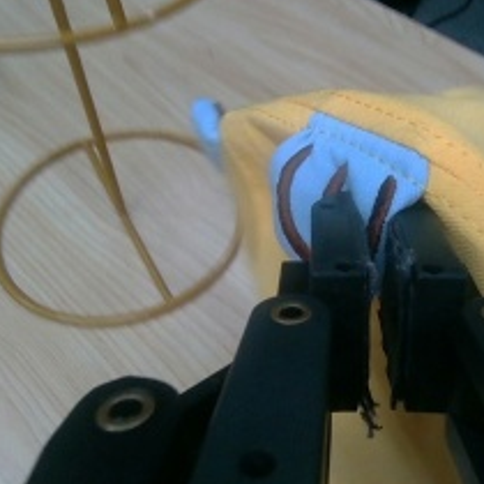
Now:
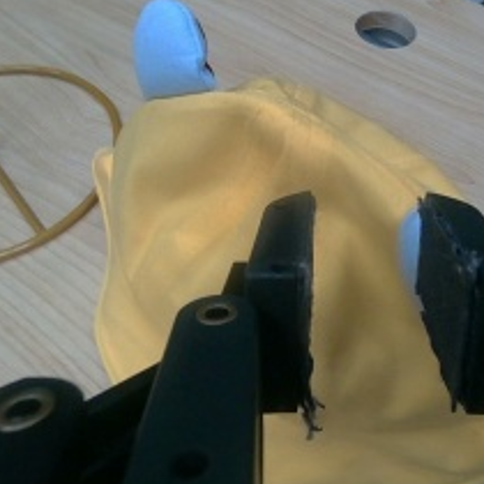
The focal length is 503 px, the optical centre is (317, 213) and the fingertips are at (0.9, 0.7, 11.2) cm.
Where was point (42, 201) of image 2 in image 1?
[171, 267]
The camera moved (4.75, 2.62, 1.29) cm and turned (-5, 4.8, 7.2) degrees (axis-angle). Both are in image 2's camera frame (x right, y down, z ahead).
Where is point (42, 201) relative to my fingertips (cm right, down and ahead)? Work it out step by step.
In image 1: (171, 267)
Lens distortion: small
Without the rotation = (171, 267) rotated by (5, -4.8, -7.2) degrees = (131, 245)
Parallax in x = 131 − 42 = 89 px
Pixels from centre = 131 − 317 = -186 px
Depth = (focal length × move right − pixels from centre × move ahead) ÷ parallax = (503 × 4.75 − (-186) × 1.29) ÷ 89 = (2389.25 − (-239.94)) ÷ 89 = 2629.19 ÷ 89 = 29.5 cm
Right of the camera = (x − centre x) × depth ÷ focal length = (42 − 317) × 29.5 ÷ 503 = -16.1 cm
Down from the camera = (y − centre y) × depth ÷ focal length = (201 − 213) × 29.5 ÷ 503 = -0.7 cm
Offset = (right, down, depth) − fingertips = (-16.1, -0.7, 29.5) − (0.9, 0.7, 11.2) = (-17.0, -1.4, 18.3) cm
Between the fingers? no
